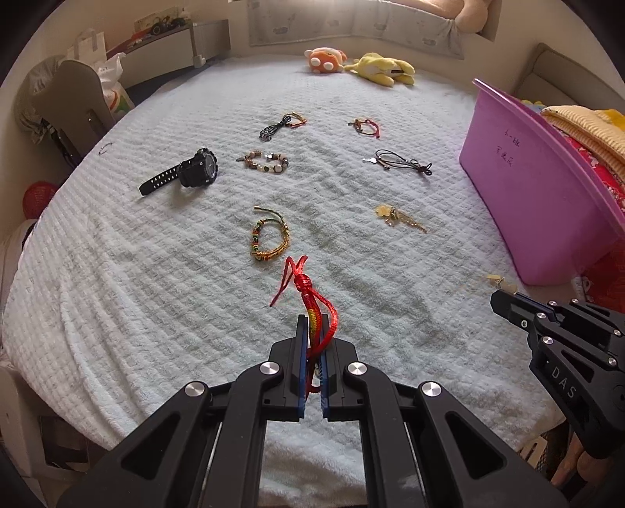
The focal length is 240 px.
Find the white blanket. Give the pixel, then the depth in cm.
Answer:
[156,313], 21.1 cm

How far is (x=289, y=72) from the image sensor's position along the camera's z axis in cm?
66.3

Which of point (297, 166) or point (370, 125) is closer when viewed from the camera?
point (297, 166)

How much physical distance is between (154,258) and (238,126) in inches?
12.93

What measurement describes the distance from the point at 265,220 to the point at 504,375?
0.336 meters

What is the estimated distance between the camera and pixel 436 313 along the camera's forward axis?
0.225 metres

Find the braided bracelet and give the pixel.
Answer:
(270,238)

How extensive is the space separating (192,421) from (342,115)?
55.9 centimetres

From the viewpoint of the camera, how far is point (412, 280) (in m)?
0.244

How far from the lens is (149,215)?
285mm

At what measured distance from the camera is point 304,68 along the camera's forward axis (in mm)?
698

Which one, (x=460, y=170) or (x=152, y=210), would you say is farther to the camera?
(x=460, y=170)

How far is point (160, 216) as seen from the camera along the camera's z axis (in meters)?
0.284

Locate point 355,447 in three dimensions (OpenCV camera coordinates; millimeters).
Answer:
(36, 156, 155)

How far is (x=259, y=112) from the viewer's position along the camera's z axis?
0.450 metres

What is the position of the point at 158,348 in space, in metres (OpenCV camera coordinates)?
(-0.154, 0.086, 0.191)

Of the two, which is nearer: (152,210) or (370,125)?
(152,210)

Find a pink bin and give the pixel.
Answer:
(547, 188)

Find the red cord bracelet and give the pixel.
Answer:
(309, 297)

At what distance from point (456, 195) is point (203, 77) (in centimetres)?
99.7

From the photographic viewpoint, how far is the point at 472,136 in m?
0.328
